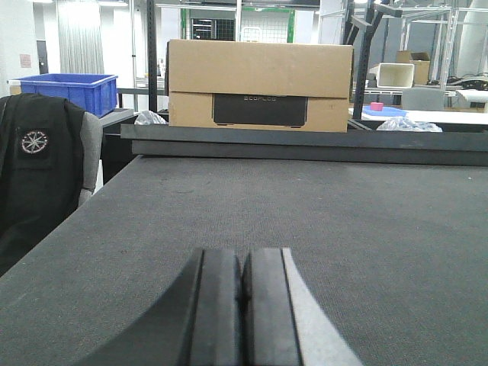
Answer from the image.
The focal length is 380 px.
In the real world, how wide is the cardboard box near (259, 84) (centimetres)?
Approximately 20.7 cm
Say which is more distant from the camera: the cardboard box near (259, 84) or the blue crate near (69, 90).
The blue crate
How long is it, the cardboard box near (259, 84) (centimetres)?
Approximately 45.1 cm
